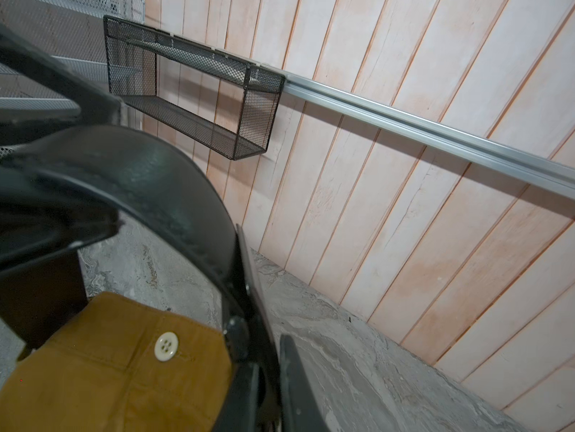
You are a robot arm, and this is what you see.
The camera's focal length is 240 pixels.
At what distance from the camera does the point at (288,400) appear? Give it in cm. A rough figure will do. ~6 centimeters.
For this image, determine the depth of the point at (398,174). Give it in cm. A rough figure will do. ~44 centimeters.
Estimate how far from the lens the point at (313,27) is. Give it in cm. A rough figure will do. ~41 centimeters.
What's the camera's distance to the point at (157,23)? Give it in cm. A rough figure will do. ~53 centimeters.
